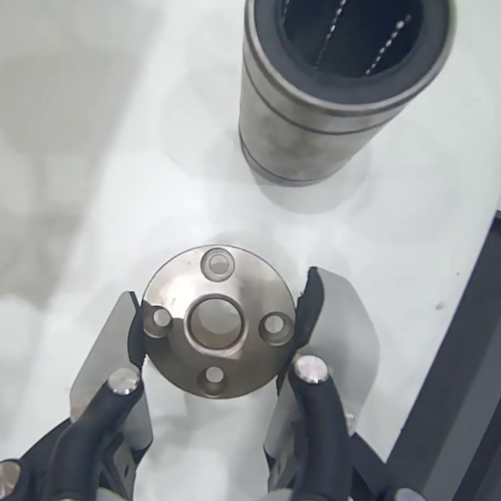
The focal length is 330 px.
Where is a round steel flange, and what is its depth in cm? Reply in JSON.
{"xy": [219, 323], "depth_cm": 11.3}
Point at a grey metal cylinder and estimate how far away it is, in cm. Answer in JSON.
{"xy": [345, 59], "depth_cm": 10.8}
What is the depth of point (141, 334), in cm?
11.3
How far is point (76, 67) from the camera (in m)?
0.149
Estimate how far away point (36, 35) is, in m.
0.149
